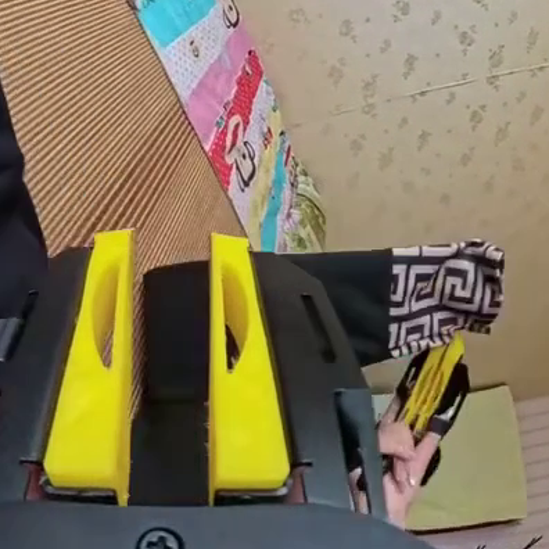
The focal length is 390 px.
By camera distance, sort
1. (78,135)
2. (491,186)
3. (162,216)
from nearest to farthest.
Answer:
(78,135) < (162,216) < (491,186)

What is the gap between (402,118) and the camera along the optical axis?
5.220ft

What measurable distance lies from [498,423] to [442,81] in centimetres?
246.7

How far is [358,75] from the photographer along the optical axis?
1.475 metres

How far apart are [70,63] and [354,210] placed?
1.662m

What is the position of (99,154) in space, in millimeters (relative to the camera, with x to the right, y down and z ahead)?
(-240, -167, 487)

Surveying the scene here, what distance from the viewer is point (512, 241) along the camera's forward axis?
1996 mm

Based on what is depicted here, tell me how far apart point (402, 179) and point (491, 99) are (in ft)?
1.819

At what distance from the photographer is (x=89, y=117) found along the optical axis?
471mm

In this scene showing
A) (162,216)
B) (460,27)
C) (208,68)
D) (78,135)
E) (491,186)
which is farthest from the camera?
(491,186)

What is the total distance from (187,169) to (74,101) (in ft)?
1.077

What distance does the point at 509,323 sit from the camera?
7.950ft

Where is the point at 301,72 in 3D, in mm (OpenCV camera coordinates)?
(140, -815, 1482)

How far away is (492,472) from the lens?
2.444 meters

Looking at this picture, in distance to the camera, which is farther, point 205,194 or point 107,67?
point 205,194

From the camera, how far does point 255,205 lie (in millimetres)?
1140

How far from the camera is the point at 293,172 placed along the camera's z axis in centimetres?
166.0

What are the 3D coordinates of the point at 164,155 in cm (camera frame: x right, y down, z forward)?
(-19.6, -21.6, 66.6)

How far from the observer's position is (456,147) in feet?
5.451

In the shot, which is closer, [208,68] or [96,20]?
[96,20]

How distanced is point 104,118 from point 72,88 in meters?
0.072

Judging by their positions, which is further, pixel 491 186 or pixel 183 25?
pixel 491 186

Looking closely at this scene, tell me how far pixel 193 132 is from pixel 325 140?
3.362 ft
